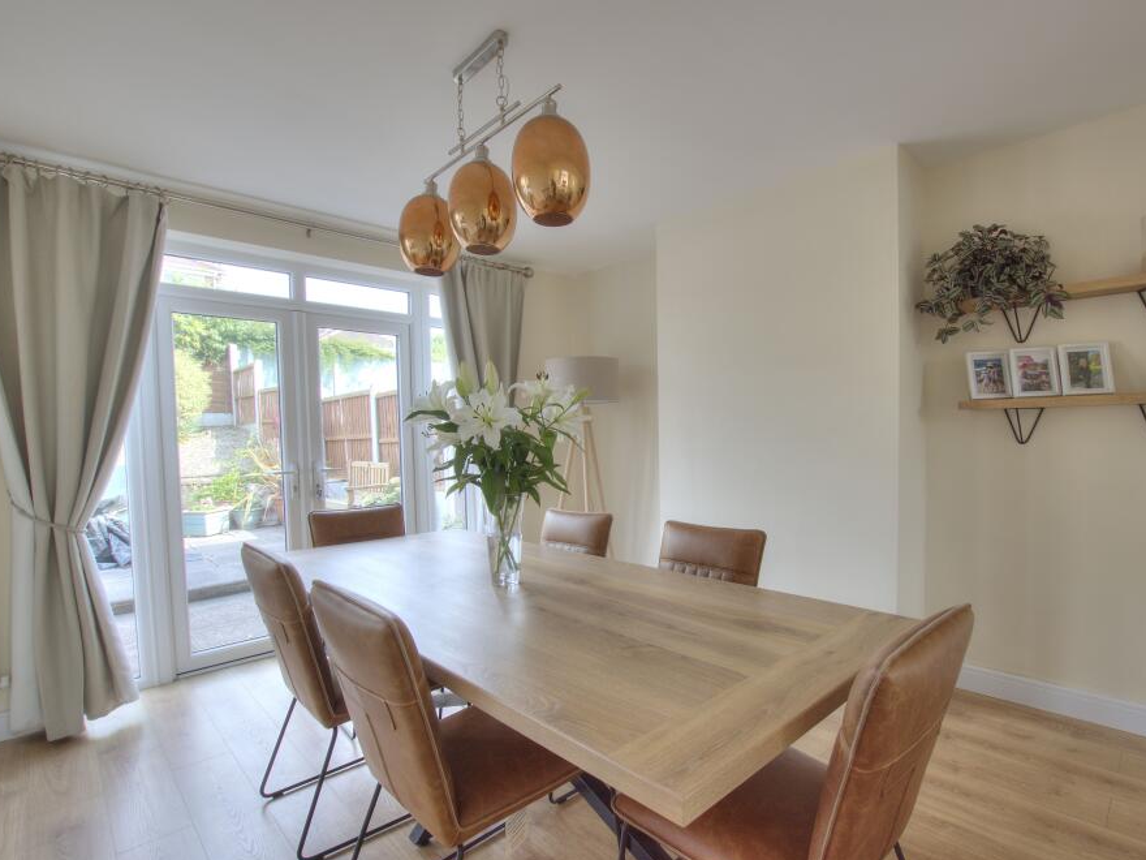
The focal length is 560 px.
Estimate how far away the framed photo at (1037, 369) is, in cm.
240.3
